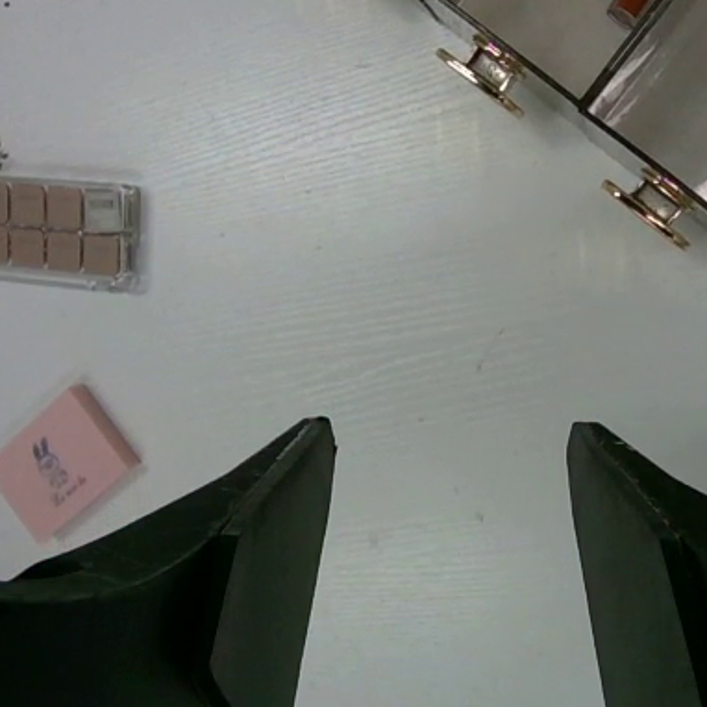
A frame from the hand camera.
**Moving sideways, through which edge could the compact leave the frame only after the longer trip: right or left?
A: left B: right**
B

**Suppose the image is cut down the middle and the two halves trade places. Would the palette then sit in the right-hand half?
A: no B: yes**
B

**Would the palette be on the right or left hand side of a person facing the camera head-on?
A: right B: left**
A

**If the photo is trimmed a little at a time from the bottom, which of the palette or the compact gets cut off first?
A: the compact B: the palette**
A

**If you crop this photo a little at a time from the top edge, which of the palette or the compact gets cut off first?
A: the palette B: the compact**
A

